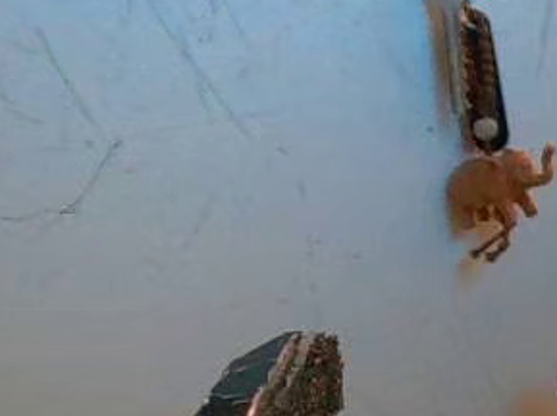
How far into the scene is the small brown elephant charm at (496, 191), counting from the camera (cm)? Leave out the unit.
21.0
Let me know the depth of point (459, 199). Measure in cm. Leave out the unit.
21.0
Let me know the depth of point (174, 191). Measure in cm. Leave out the unit.
19.0
Report the depth value at point (338, 224). Measure in cm. Leave out the unit.
20.4
what is distance of point (236, 226) to the camera
Measure in cm. Leave out the unit.
19.7
distance from camera to point (133, 122) (cm)? Leave out the unit.
18.3
Point (91, 393) is less than 9 cm from camera, true? Yes or no?
No
Say the depth of point (424, 47). Measure in cm. Leave out the unit.
19.5
